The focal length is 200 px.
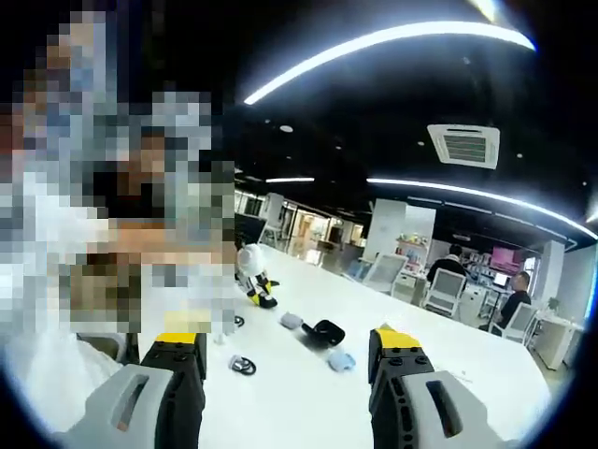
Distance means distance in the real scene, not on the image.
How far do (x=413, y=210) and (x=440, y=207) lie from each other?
1.44 metres

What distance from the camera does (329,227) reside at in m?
5.52

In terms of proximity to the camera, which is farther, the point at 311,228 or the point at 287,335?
the point at 311,228

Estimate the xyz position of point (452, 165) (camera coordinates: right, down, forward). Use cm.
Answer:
(255.2, -113.2, 218.5)

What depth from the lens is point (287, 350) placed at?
0.38 meters

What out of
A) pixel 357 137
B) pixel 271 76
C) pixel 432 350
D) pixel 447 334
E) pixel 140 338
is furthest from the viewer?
pixel 357 137

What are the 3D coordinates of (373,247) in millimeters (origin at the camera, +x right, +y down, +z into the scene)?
(2301, 300, 5202)

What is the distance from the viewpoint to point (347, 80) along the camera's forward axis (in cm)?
162.5

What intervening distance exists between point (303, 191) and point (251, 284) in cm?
513.0

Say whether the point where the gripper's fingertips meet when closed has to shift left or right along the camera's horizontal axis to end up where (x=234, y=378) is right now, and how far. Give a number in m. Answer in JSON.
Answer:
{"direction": "left", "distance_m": 0.105}

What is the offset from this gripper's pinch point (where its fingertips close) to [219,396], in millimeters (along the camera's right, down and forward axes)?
(-118, 180, 79)

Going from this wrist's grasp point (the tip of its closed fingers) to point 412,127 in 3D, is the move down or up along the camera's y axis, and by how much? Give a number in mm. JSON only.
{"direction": "up", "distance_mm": 1479}

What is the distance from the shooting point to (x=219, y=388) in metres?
0.22

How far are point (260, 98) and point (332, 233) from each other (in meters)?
4.12

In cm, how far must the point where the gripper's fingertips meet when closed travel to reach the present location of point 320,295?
73.8

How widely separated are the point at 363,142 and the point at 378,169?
95.5cm

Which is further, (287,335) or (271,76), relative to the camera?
(271,76)

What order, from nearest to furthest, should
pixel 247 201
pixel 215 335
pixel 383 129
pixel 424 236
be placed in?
pixel 215 335 → pixel 383 129 → pixel 424 236 → pixel 247 201

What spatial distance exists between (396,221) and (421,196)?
0.98 m

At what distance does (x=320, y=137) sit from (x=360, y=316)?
124.85 inches

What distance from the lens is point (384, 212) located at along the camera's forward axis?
5.14m

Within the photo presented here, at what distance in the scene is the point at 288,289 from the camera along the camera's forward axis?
2.650ft

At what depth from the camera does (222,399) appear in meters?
0.20

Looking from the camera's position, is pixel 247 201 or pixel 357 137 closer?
pixel 357 137

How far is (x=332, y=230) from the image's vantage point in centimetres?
552.1

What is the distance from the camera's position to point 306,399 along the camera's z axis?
24.1 cm

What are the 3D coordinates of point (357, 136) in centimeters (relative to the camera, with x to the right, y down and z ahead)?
(104.7, -159.1, 271.0)
